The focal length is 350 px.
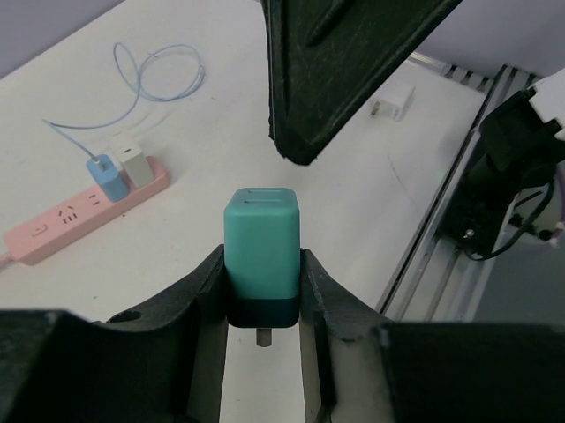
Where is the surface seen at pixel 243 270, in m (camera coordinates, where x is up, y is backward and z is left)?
(-0.019, -0.114, 0.013)

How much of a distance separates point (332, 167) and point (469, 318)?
25.8cm

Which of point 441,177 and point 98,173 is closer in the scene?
point 98,173

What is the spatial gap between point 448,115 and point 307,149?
53.8 cm

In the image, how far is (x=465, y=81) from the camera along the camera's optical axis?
61.7cm

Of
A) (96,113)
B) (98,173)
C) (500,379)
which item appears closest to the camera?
(500,379)

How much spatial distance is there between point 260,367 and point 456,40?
0.73 meters

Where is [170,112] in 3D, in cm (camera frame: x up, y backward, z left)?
(16.1, -54.6, 17.5)

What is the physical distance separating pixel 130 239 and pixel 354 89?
1.334ft

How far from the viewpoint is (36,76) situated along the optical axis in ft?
1.90

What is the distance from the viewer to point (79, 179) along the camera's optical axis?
18.99 inches

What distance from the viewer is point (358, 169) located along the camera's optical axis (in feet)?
1.64

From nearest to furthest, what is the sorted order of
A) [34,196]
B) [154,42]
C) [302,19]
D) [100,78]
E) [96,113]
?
[302,19], [34,196], [96,113], [100,78], [154,42]

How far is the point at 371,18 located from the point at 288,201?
6.2 cm

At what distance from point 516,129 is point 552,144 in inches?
1.41

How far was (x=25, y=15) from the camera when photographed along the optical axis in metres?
0.56

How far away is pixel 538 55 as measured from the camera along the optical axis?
1.875 feet

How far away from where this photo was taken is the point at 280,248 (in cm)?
11.6

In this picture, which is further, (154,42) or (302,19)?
(154,42)

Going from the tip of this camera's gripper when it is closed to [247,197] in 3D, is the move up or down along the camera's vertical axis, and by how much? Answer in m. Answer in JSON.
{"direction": "up", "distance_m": 0.024}

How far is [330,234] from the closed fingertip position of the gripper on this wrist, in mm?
307

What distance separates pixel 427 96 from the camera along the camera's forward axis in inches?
22.64

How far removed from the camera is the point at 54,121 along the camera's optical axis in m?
0.53

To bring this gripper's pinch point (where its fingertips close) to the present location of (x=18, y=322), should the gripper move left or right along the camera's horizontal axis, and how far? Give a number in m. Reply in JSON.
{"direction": "left", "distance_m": 0.020}

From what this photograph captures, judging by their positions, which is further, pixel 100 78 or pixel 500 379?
pixel 100 78

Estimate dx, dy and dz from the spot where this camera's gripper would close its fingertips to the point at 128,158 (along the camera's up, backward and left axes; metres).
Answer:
(0.083, -0.251, 0.172)

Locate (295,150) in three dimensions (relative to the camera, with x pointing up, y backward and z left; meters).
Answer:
(0.020, -0.108, -0.004)
